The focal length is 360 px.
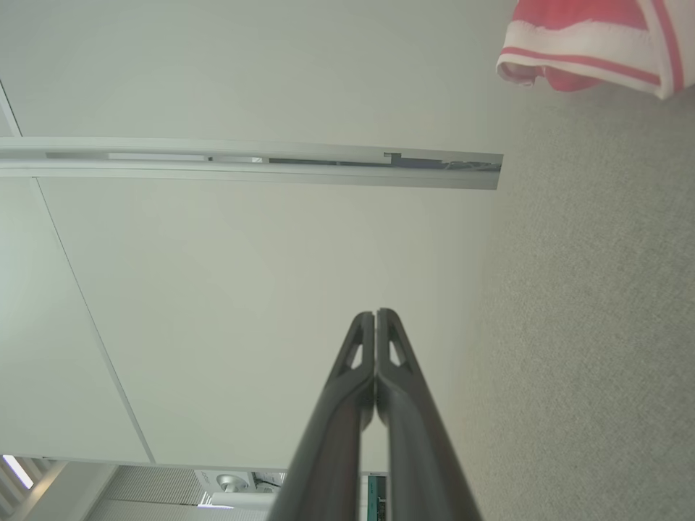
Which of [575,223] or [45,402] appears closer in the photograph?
[575,223]

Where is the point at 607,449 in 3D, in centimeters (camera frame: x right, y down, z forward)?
(15.4, 11.2, 19.1)

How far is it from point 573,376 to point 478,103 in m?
0.594

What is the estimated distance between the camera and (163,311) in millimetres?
949

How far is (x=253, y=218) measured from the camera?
822 mm

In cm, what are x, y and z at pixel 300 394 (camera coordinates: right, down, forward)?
(-14.3, 39.2, 102.5)

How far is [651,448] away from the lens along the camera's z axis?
0.162 metres

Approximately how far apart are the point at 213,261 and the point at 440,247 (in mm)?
536

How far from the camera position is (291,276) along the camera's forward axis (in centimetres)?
87.3

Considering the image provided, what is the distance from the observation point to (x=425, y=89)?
0.681 meters

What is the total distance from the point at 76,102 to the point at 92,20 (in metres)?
0.161

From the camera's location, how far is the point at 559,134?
0.277 metres

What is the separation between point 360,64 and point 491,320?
53.0 centimetres

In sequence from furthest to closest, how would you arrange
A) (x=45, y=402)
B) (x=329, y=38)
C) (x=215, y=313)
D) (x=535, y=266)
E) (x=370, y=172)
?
(x=45, y=402) > (x=215, y=313) > (x=370, y=172) > (x=329, y=38) > (x=535, y=266)

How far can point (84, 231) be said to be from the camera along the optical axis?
2.867 ft

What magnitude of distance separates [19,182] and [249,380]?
70.9 centimetres

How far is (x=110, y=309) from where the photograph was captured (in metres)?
0.960

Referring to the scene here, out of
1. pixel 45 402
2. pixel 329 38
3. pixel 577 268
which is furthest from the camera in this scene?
pixel 45 402

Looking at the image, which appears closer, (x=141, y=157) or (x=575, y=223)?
(x=575, y=223)

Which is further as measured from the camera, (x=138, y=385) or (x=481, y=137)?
(x=138, y=385)

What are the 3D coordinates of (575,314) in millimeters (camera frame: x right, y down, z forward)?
(155, 37, 232)

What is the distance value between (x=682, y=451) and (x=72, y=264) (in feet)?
3.747

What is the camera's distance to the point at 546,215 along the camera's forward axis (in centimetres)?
28.4
